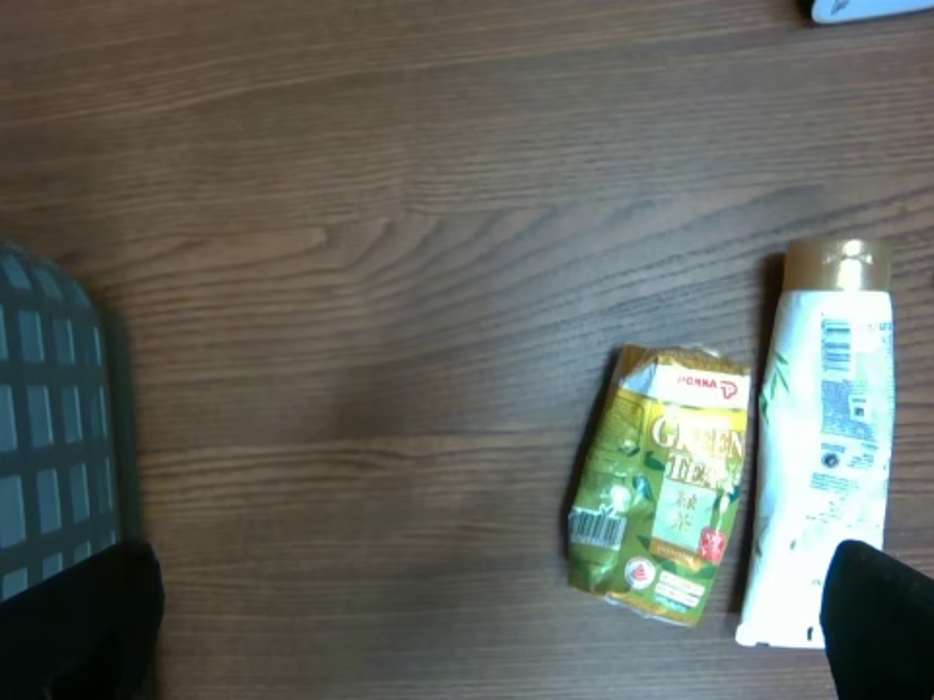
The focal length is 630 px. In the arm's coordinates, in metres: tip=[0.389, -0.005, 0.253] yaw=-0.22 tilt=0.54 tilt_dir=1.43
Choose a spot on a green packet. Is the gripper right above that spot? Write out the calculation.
Green packet: pixel (654, 512)
Spot straight below the gripper: (499, 449)
Error right in the picture ≈ 0.077 m
Error up in the picture ≈ -0.027 m
Picture right, in the arm's axes = (cos(yaw), sin(yaw)) = (cos(-0.22), sin(-0.22)) = (0.976, -0.218)
Picture up, in the arm's axes = (-sin(yaw), cos(yaw)) = (0.218, 0.976)
Move = error right * picture right + error up * picture up = 0.077 * (0.976, -0.218) + (-0.027) * (0.218, 0.976) = (0.069, -0.043) m
Target = tip + move = (0.389, -0.005) + (0.069, -0.043) = (0.458, -0.048) m
Distance to move = sqrt(0.069^2 + (-0.043)^2) = 0.081 m
Lined up (within 0.02 m)? 0.081 >= 0.02, so no
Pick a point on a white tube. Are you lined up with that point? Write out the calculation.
White tube: pixel (826, 397)
Spot straight below the gripper: (499, 449)
Error right in the picture ≈ 0.159 m
Error up in the picture ≈ 0.030 m
Picture right, in the arm's axes = (cos(yaw), sin(yaw)) = (cos(-0.22), sin(-0.22)) = (0.976, -0.218)
Picture up, in the arm's axes = (-sin(yaw), cos(yaw)) = (0.218, 0.976)
Move = error right * picture right + error up * picture up = 0.159 * (0.976, -0.218) + 0.030 * (0.218, 0.976) = (0.162, -0.005) m
Target = tip + move = (0.389, -0.005) + (0.162, -0.005) = (0.551, -0.010) m
Distance to move = sqrt(0.162^2 + (-0.005)^2) = 0.162 m
Lined up (within 0.02 m)? 0.162 >= 0.02, so no
